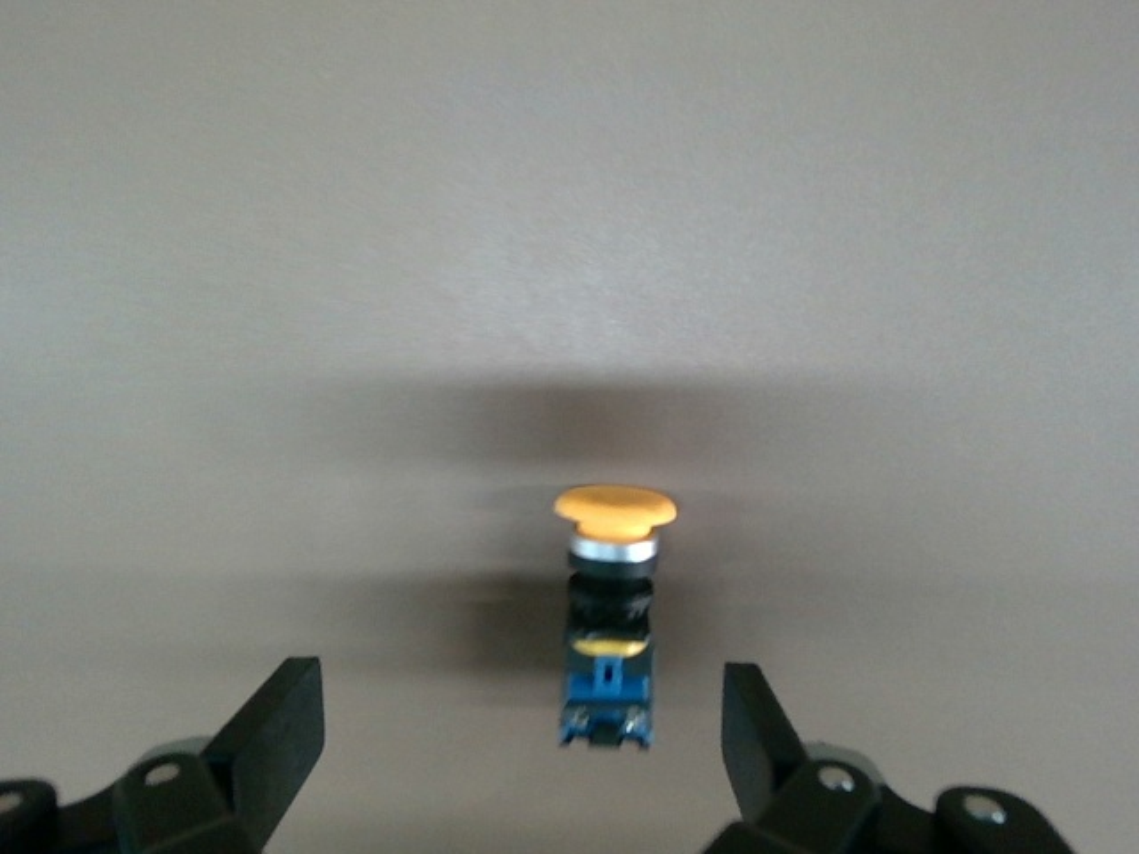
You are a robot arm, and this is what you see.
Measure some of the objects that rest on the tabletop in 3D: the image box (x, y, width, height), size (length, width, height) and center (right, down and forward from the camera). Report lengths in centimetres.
- yellow push button switch: [553, 484, 123, 60], [3.8, 1.4, 3.0], [1.4, 2.7, 22.6] cm

